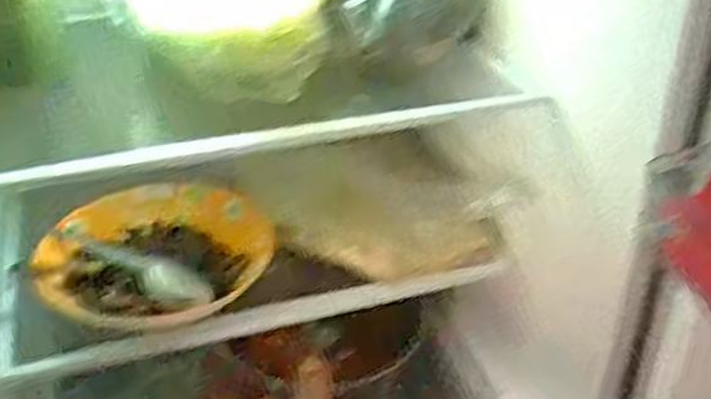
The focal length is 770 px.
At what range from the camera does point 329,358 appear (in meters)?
0.765

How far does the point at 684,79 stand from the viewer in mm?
448

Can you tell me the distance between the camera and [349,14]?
592mm

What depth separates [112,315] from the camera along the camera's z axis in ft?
1.876

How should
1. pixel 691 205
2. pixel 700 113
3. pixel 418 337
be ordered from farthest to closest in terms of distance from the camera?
pixel 418 337, pixel 700 113, pixel 691 205

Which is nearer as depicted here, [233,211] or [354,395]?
[233,211]

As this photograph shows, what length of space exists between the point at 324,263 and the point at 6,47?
28.9 cm

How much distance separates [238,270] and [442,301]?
0.756 feet

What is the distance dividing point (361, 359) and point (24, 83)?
0.404 meters

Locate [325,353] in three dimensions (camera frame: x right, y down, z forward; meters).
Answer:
(-0.030, 0.153, 0.762)

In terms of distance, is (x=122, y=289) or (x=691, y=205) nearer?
(x=691, y=205)

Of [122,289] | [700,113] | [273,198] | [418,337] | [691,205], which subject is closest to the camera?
[691,205]

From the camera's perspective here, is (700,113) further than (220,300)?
No

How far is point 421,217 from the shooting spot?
655 mm

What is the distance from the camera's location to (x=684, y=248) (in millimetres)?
332

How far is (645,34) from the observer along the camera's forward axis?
55.8 cm

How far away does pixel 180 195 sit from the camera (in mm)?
681

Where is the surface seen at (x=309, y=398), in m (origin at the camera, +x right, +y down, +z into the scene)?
(-0.034, 0.149, 0.576)

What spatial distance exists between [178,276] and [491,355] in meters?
0.311

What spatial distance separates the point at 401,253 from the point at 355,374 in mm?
195

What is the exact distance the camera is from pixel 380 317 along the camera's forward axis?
765 mm

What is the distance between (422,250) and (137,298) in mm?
229

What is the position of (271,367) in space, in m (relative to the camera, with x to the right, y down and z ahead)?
(-0.081, 0.161, 0.733)
